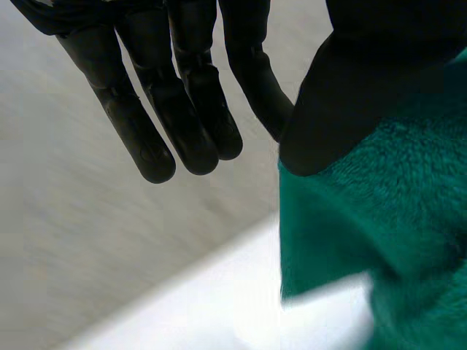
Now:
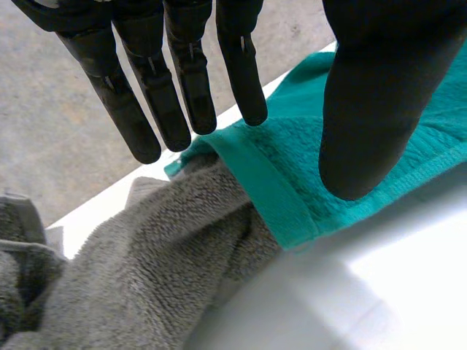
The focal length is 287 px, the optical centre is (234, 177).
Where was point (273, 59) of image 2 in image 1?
[258, 210]
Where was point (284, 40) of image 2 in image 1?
[270, 191]
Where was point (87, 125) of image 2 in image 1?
[49, 284]
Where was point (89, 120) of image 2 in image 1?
[51, 279]
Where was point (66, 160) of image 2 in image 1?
[14, 325]
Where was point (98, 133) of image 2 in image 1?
[59, 293]
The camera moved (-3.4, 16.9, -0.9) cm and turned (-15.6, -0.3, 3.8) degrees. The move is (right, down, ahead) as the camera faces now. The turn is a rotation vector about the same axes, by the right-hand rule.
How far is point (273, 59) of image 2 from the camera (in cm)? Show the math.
Match in image 1: (258, 210)
Lens distortion: small
Without the rotation = (258, 210) rotated by (15.6, 0.3, -3.8) degrees = (259, 130)
Disparity in y = 130 − 59 = 71 px
Pixels from centre = 130 − 177 = -47 px
Depth = (focal length × move down − pixels from centre × move ahead) / disparity = (287 × 16.9 − (-47) × (-0.9)) / 71 = (4850.3 − 42.3) / 71 = 4808 / 71 = 67.7 cm
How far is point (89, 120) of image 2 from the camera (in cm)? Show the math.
Match in image 1: (51, 279)
Lens distortion: small
Without the rotation = (51, 279) rotated by (15.6, 0.3, -3.8) degrees = (68, 208)
Disparity in y = 208 − 120 = 88 px
Pixels from centre = 208 − 177 = 31 px
Depth = (focal length × move down − pixels from centre × move ahead) / disparity = (287 × 16.9 − 31 × (-0.9)) / 88 = (4850.3 − (-27.9)) / 88 = 4878.2 / 88 = 55.4 cm
